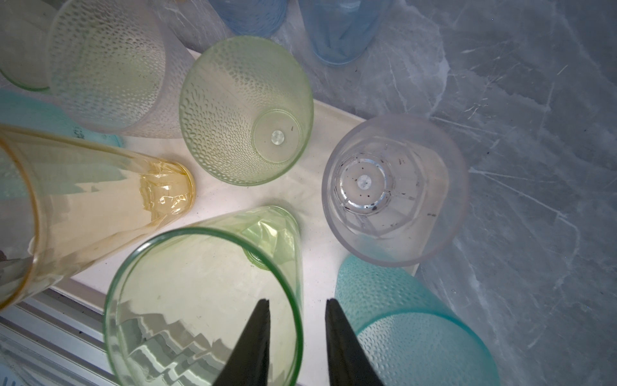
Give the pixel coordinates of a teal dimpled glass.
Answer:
(417, 317)

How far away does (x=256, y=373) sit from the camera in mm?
65

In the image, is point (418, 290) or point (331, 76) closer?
point (418, 290)

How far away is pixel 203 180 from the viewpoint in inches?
8.92

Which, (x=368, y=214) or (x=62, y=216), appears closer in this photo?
(x=62, y=216)

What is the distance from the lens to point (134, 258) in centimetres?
8.8

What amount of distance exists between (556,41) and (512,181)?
4.89 inches

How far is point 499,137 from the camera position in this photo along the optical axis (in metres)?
0.206

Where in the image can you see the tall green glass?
(201, 301)

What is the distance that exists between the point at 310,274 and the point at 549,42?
304 millimetres

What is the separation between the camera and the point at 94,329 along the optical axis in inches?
9.99

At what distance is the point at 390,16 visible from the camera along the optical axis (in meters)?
0.207

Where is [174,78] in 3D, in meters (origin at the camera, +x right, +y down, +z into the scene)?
(-0.073, -0.059, 0.126)

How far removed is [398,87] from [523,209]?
0.163m

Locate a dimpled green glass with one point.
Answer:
(245, 110)

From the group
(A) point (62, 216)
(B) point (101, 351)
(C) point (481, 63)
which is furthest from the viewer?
(B) point (101, 351)

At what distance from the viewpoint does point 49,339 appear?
0.843 ft

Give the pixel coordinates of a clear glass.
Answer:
(393, 190)

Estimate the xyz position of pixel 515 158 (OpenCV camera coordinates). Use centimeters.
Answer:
(20.5, -2.5, 20.6)

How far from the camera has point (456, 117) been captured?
20.8 centimetres

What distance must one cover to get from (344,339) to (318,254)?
6.06 inches
